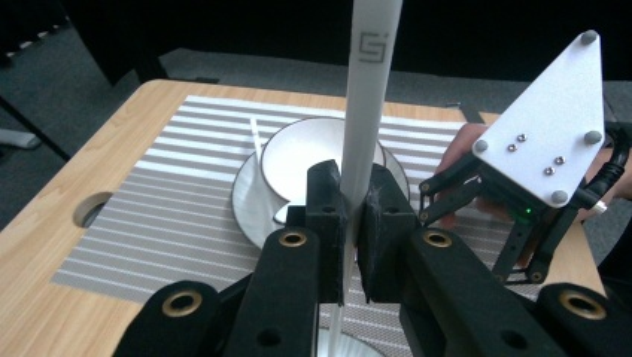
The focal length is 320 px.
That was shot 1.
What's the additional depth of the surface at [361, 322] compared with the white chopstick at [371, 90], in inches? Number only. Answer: 8.3
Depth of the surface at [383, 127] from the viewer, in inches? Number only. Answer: 17.0
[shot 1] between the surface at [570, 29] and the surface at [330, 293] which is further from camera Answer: surface at [570, 29]
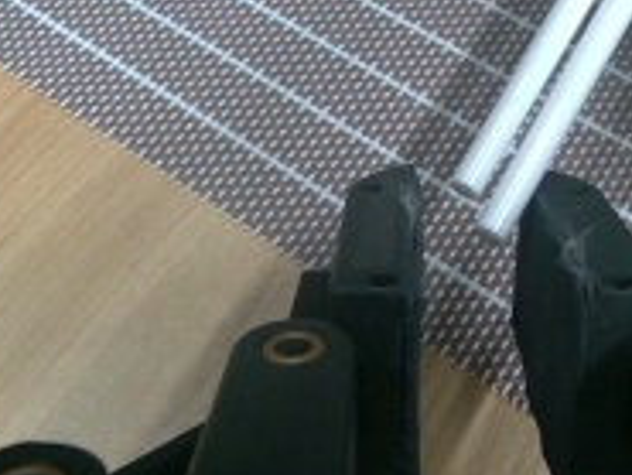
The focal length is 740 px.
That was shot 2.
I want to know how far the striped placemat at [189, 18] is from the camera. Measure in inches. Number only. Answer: 5.8
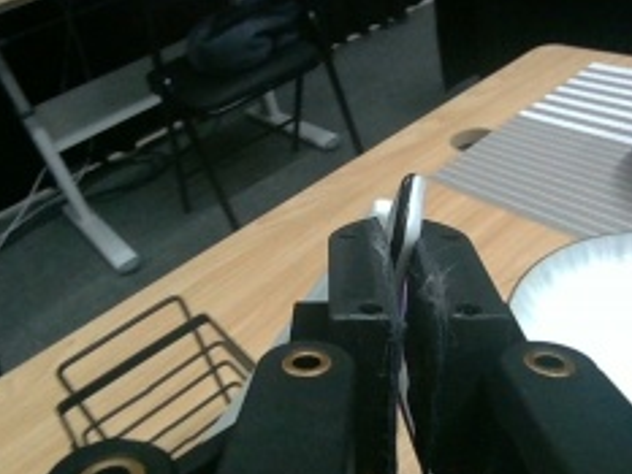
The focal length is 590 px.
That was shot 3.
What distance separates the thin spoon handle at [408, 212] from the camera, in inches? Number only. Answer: 4.1
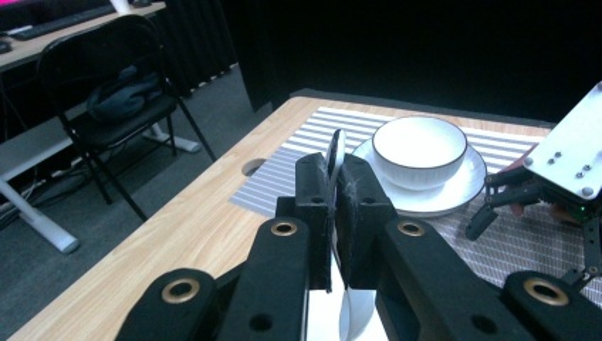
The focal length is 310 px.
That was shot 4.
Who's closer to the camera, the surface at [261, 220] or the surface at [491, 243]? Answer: surface at [491, 243]
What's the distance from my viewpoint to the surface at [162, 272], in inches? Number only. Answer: 15.5
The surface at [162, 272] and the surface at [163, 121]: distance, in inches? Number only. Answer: 72.3
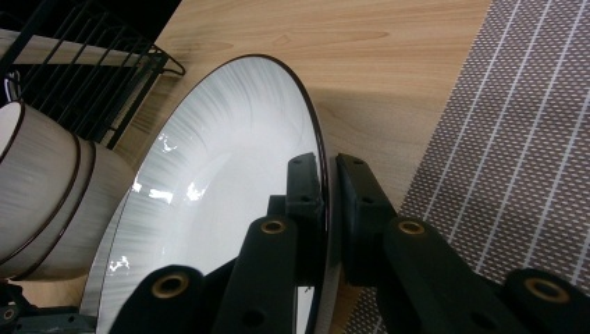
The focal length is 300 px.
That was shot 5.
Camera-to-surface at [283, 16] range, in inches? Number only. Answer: 11.1
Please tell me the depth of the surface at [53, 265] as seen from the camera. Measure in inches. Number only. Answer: 8.1
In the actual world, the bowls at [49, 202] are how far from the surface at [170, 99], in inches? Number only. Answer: 7.3
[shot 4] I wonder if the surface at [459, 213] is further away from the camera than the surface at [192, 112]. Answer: no
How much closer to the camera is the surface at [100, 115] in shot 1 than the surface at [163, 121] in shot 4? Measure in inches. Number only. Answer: 23.1
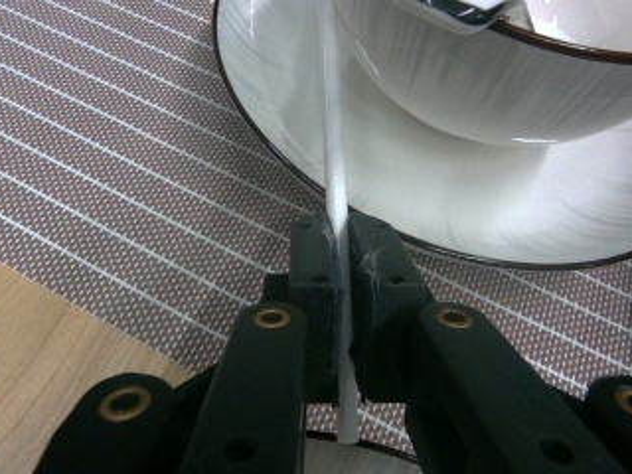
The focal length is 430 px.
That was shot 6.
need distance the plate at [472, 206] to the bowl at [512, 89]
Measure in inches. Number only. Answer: 2.1
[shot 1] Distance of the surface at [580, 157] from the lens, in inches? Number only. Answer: 6.7
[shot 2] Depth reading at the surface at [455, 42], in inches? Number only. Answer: 5.5
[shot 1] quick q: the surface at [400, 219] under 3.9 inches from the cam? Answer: yes
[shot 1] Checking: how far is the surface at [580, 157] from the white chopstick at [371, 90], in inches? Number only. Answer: 6.6
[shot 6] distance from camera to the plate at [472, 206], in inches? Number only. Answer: 5.8
